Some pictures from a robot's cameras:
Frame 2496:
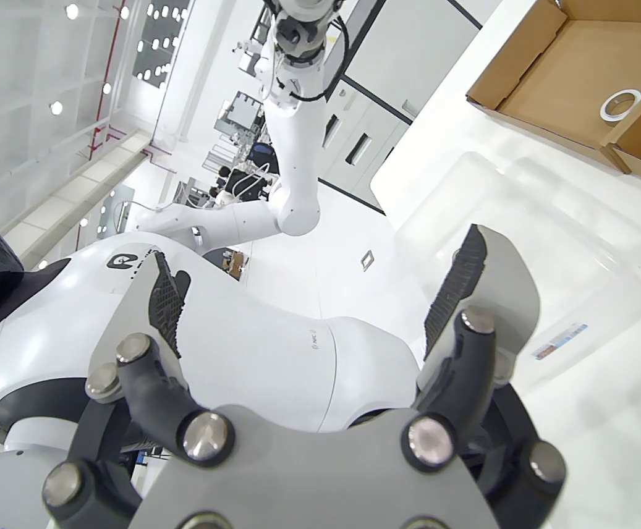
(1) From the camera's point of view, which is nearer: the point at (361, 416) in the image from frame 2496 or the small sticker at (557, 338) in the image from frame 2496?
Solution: small sticker at (557, 338) in the image from frame 2496
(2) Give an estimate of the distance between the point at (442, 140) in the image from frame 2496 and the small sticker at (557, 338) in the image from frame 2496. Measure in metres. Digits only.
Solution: 0.506
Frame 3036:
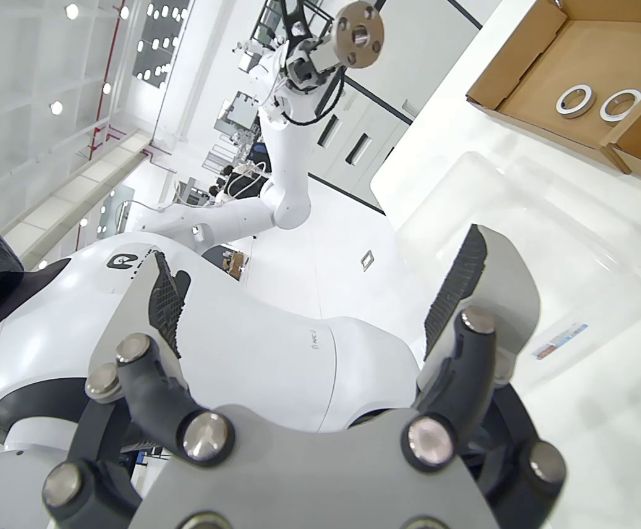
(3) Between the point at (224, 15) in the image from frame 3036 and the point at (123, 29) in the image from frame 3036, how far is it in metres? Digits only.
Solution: 1.553
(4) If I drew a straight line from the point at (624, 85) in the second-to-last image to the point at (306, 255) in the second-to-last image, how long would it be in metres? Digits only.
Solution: 2.712
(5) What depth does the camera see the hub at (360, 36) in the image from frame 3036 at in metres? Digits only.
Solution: 0.253
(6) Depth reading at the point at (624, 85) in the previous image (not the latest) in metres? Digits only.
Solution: 0.350
